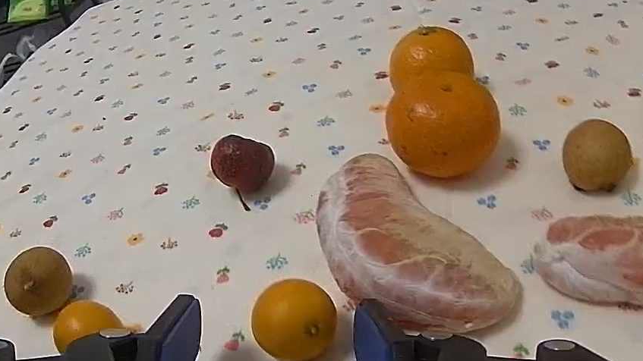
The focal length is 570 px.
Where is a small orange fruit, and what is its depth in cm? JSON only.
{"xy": [442, 122], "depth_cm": 19.8}
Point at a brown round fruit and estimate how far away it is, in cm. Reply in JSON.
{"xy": [38, 283], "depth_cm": 19.9}
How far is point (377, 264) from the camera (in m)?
0.166
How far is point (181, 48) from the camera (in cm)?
38.8
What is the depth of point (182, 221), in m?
0.236
